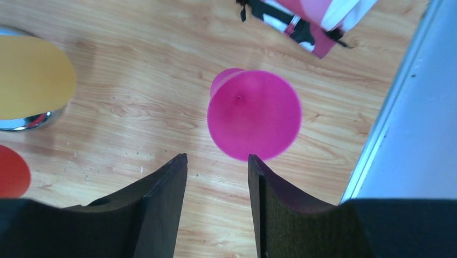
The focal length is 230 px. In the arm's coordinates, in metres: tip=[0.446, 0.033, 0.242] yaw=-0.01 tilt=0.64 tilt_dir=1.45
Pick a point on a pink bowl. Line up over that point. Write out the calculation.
Pink bowl: at (254, 108)
Where the gripper would land: (214, 134)
Gap right in the picture ~ 0.036 m
Gap up in the picture ~ 0.022 m
Picture right, in the arm's axes = (cos(yaw), sin(yaw)) = (cos(-0.01), sin(-0.01)) = (1.000, -0.010)
Picture up, in the arm's axes = (-sin(yaw), cos(yaw)) = (0.010, 1.000)
Move = gap right * picture right + gap up * picture up = 0.036 * (1.000, -0.010) + 0.022 * (0.010, 1.000) = (0.036, 0.022) m
Target = tip + move = (0.446, 0.033) + (0.036, 0.022) = (0.482, 0.055) m
Length of the move = sqrt(0.036**2 + 0.022**2) = 0.042 m
Lined up before moving (within 0.02 m)? 0.042 >= 0.02, so no
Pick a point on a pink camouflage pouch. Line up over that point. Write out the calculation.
Pink camouflage pouch: at (314, 21)
Where the gripper would land: (214, 134)
Gap right in the picture ~ 0.126 m
Gap up in the picture ~ 0.115 m
Picture right, in the arm's axes = (cos(yaw), sin(yaw)) = (cos(-0.01), sin(-0.01)) = (1.000, -0.010)
Picture up, in the arm's axes = (-sin(yaw), cos(yaw)) = (0.010, 1.000)
Move = gap right * picture right + gap up * picture up = 0.126 * (1.000, -0.010) + 0.115 * (0.010, 1.000) = (0.127, 0.114) m
Target = tip + move = (0.446, 0.033) + (0.127, 0.114) = (0.573, 0.147) m
Length of the move = sqrt(0.127**2 + 0.114**2) = 0.171 m
Lined up before moving (within 0.02 m)? 0.171 >= 0.02, so no
